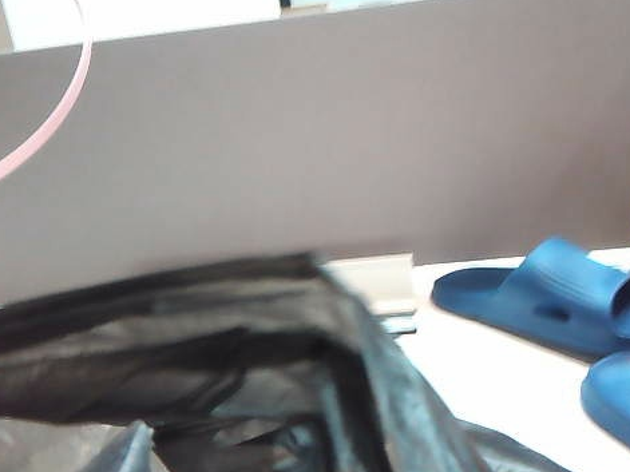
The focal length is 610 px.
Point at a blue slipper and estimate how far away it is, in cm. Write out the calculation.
Pixel: (566, 301)
Edges: (546, 344), (579, 248)
Apparent size = sqrt((579 - 546)^2 + (344 - 248)^2) = 102 px
True size: about 10.2 cm
Depth = focal length * true size / apparent size = 610 * 10.2 / 102 = 61.0 cm
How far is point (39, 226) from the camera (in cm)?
79.5
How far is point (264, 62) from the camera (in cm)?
70.4
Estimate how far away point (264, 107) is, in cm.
72.2
